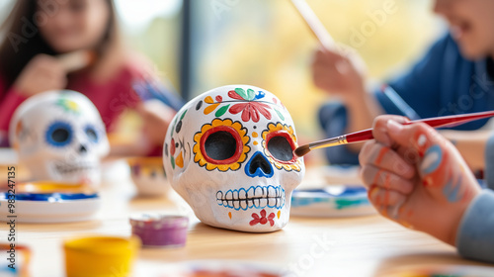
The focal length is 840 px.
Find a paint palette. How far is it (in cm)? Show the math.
Position in the image: (331, 202)
Endpoints: (291, 202), (369, 202)
Apparent span = 369 − 291 = 78 px
Real span ≈ 8.1 cm
Depth = focal length × real span ÷ apparent span = 840 × 8.1 ÷ 78 = 87.2 cm
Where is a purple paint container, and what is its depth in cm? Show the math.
Position in the image: (160, 230)
Endpoints: (130, 224), (186, 233)
Apparent span = √((186 − 130)² + (233 − 224)²) = 57 px
Real span ≈ 4.7 cm
Depth = focal length × real span ÷ apparent span = 840 × 4.7 ÷ 57 = 69.3 cm
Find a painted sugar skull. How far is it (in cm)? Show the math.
Position in the image: (234, 158)
Endpoints: (206, 92), (265, 230)
Apparent span = √((265 − 206)² + (230 − 92)²) = 150 px
Real span ≈ 14.1 cm
Depth = focal length × real span ÷ apparent span = 840 × 14.1 ÷ 150 = 79.0 cm
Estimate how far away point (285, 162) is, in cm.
79.5
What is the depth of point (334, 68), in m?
1.25
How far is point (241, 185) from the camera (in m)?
0.77
